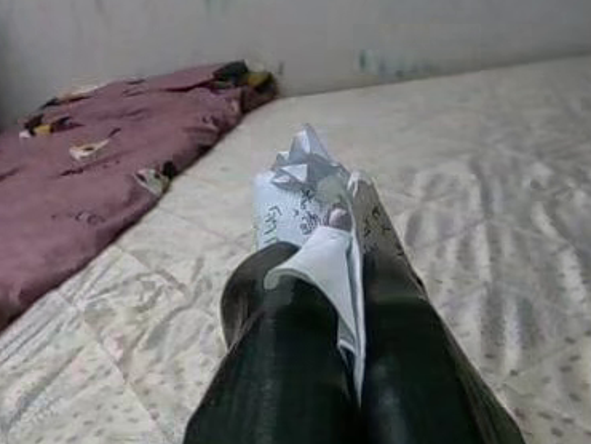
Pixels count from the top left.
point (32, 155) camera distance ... 48.3 in
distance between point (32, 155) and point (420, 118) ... 28.4 in
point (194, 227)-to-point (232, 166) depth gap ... 8.5 in
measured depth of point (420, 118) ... 41.9 in
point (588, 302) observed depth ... 19.4 in
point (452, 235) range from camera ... 25.3 in
